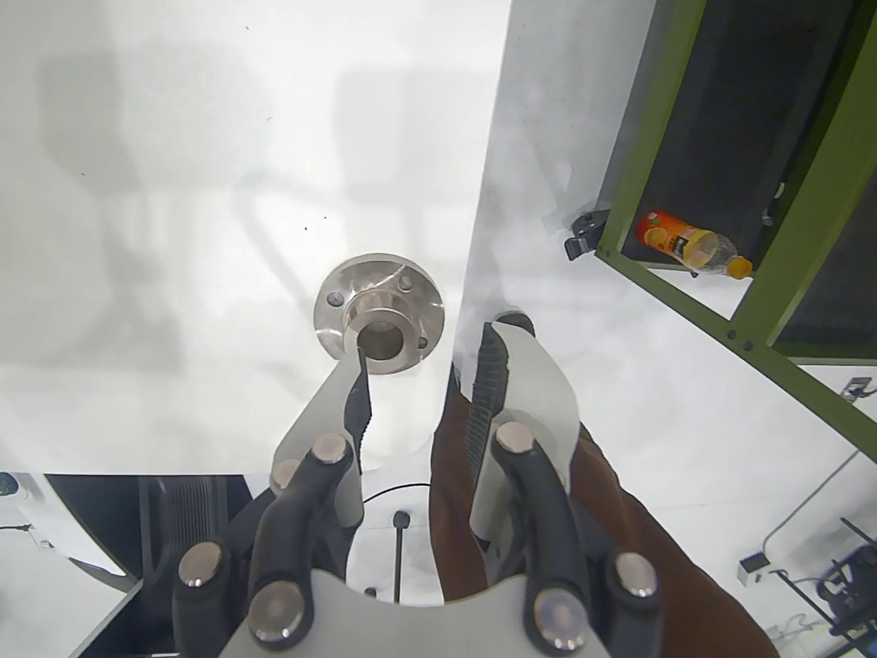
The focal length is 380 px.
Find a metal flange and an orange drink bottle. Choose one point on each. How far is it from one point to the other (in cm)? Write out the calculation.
Metal flange: at (379, 317), depth ≈ 14.4 cm
Orange drink bottle: at (689, 245), depth ≈ 57.4 cm
Gap across the image ≈ 46.3 cm
Depth gap = 57.4 - 14.4 = 43.0 cm
Straight-line distance = √(gap across the image² + depth gap²) = √(46.3² + 43.0²) = 63.2 cm
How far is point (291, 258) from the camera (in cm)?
14.8
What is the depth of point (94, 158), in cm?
12.1
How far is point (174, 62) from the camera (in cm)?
10.9
